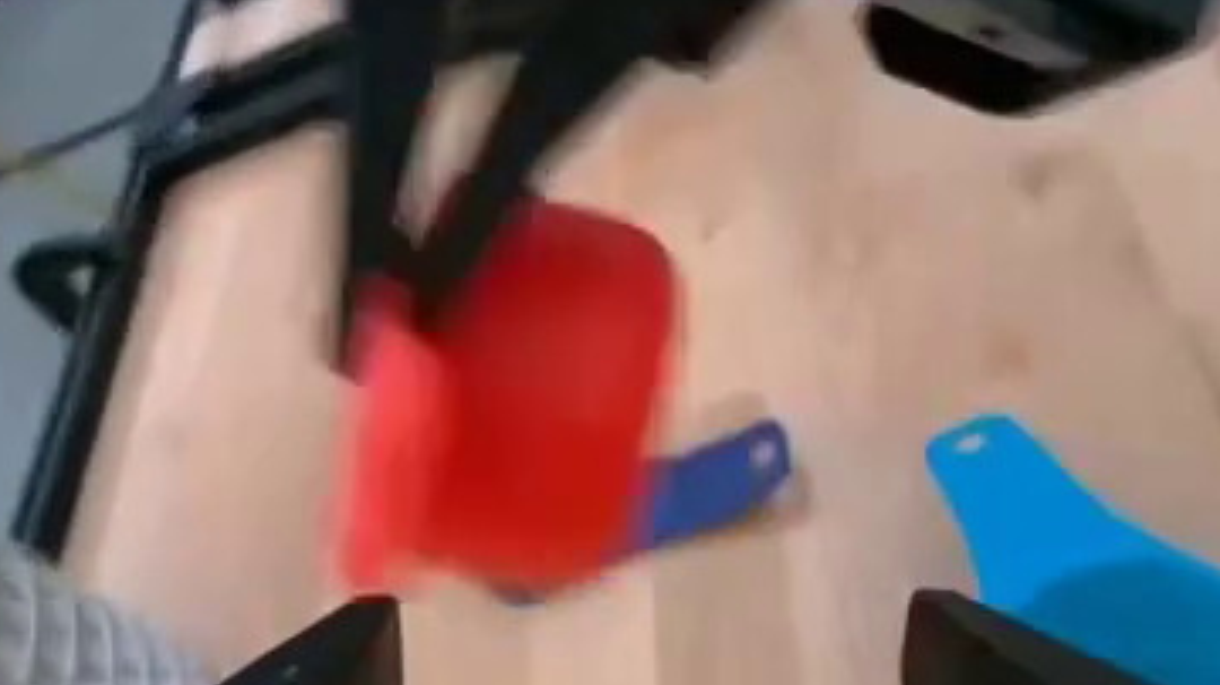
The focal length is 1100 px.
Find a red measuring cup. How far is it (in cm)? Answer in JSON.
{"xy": [503, 398], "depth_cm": 17.6}
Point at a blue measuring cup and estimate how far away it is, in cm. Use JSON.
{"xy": [1075, 571], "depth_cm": 28.8}
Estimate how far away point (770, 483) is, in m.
0.38
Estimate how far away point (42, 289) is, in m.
0.65
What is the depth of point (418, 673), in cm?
40.9
